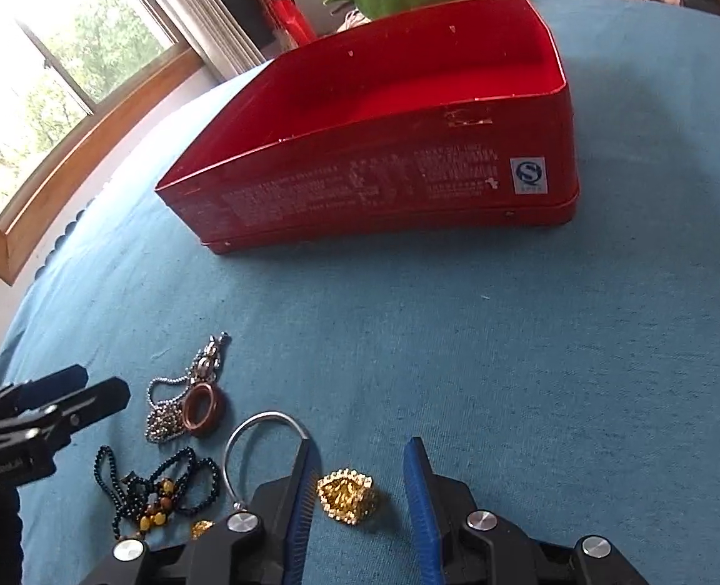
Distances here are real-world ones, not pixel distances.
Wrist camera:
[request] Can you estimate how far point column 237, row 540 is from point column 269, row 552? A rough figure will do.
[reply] Approx. 7 mm.
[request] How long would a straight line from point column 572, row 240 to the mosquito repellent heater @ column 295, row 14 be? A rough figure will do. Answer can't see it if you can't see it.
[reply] can't see it
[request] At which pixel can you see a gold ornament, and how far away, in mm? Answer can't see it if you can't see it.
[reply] column 346, row 497, 124 mm
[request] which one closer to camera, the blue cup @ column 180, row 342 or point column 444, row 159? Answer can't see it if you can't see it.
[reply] can't see it
